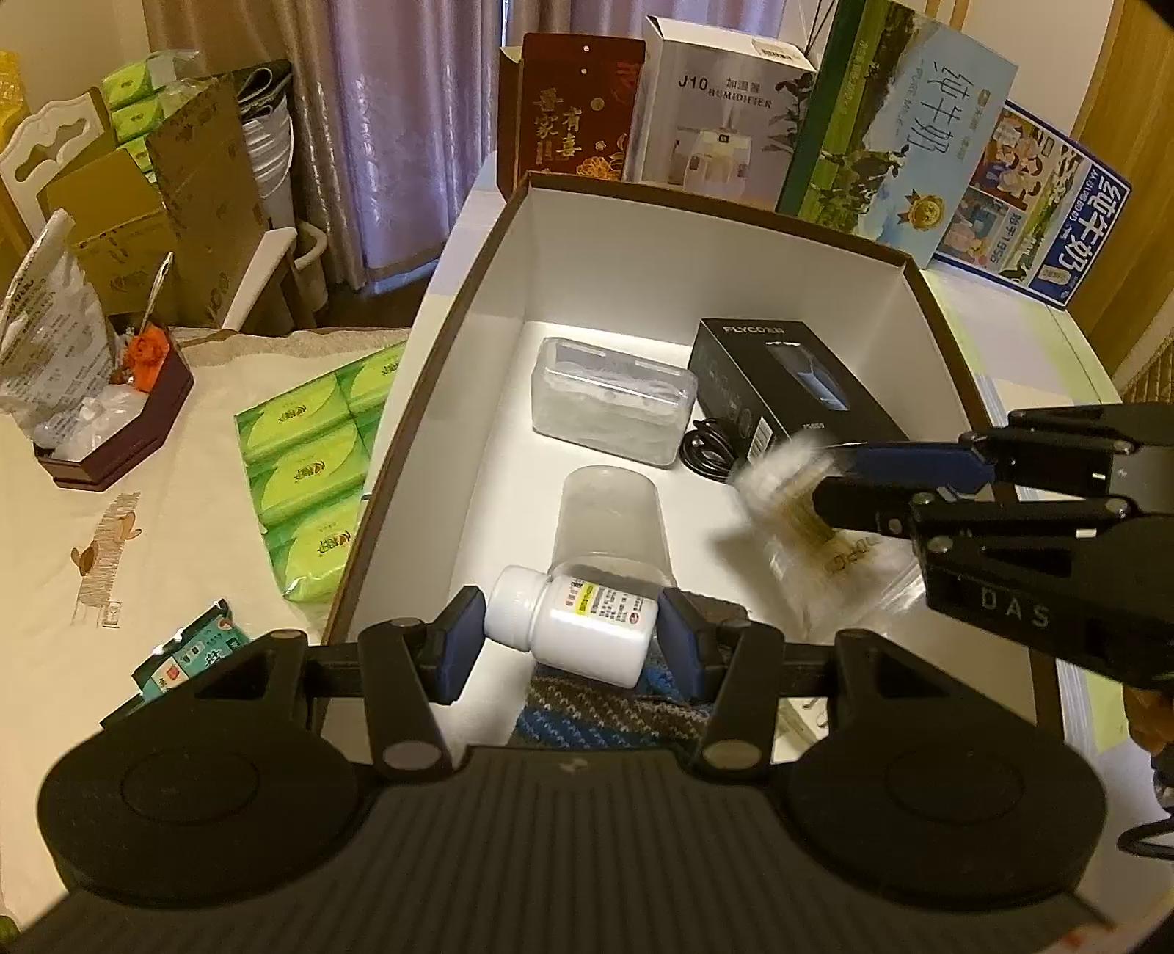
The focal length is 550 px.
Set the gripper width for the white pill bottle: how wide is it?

2.5 cm

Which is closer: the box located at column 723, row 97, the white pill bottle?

the white pill bottle

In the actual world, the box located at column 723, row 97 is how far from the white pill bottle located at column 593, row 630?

42.2 cm

